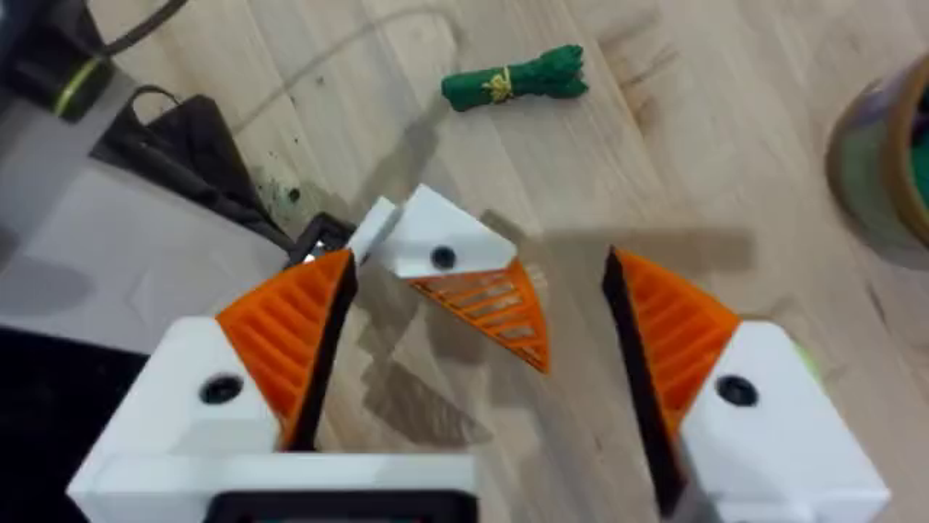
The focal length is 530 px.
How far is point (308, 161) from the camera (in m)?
0.431
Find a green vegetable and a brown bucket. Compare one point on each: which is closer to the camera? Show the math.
Green vegetable: at (516, 77), depth ~ 37.2 cm
Brown bucket: at (886, 160), depth ~ 27.9 cm
Compare the depths: 27.9 < 37.2
Closer to the camera: brown bucket
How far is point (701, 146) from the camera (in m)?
0.374
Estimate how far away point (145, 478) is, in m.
0.098
